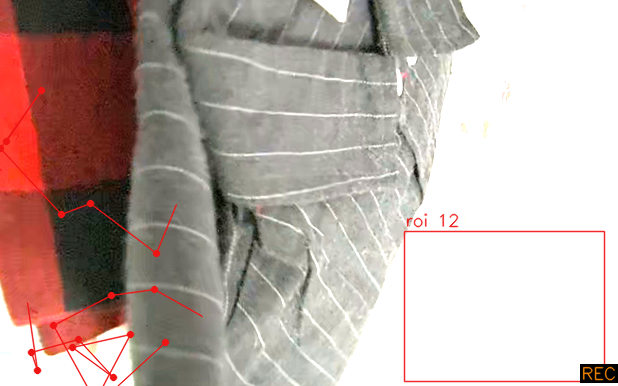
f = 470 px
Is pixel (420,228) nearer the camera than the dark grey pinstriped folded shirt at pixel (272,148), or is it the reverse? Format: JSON {"answer": "dark grey pinstriped folded shirt at pixel (272,148)"}
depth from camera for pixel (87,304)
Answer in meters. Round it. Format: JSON {"answer_m": 0.14}
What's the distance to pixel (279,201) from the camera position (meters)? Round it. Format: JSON {"answer_m": 0.18}
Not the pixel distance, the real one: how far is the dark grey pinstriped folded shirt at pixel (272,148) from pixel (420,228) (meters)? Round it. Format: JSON {"answer_m": 0.16}
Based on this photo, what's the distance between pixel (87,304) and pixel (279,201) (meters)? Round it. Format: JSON {"answer_m": 0.08}
